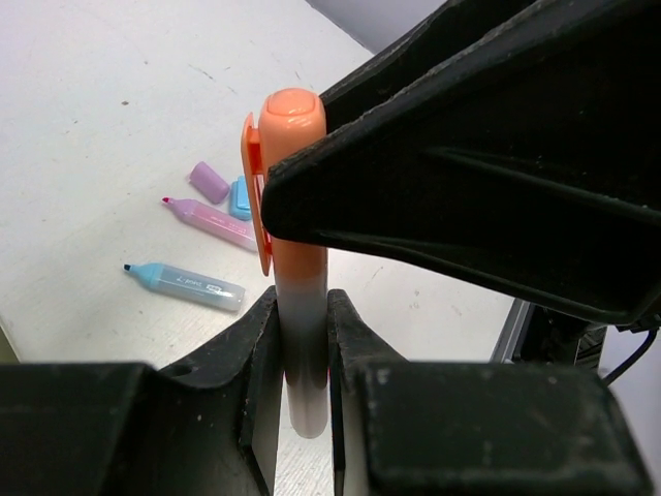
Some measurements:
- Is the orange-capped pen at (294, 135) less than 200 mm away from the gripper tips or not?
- yes
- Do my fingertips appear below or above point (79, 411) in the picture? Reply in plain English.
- The fingertips appear above point (79, 411) in the picture.
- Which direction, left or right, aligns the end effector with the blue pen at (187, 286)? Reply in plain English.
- In this image, the blue pen at (187, 286) sits on the gripper's left.
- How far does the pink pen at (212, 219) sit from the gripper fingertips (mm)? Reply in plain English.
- The separation between the fingertips and the pink pen at (212, 219) measures 262 mm.
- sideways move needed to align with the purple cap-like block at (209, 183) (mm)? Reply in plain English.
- I need to move sideways to line up with the purple cap-like block at (209, 183), and the move is 109 mm left.
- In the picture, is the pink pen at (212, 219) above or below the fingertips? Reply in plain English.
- The pink pen at (212, 219) appears above the fingertips in the picture.
